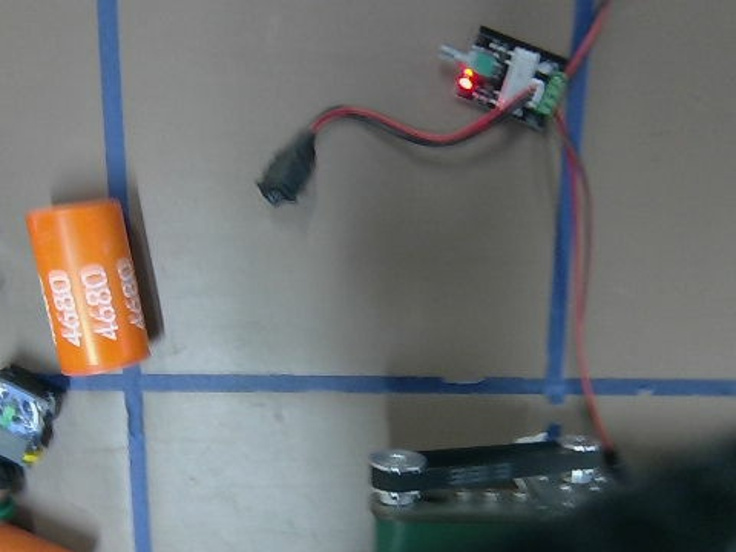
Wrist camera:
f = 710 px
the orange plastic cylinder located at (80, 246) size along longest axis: 8.4 cm
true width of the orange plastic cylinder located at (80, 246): 4.5 cm
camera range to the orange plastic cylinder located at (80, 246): 34.9 cm
